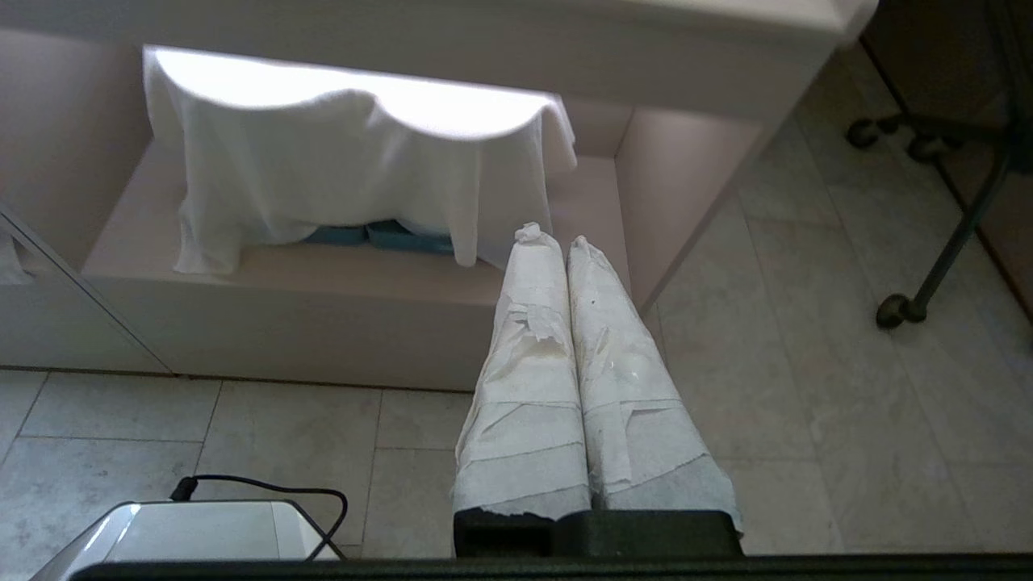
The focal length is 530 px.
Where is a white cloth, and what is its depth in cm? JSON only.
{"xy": [320, 146], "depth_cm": 66.2}
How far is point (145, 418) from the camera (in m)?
1.031
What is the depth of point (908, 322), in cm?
147.5
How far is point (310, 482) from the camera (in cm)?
102.4
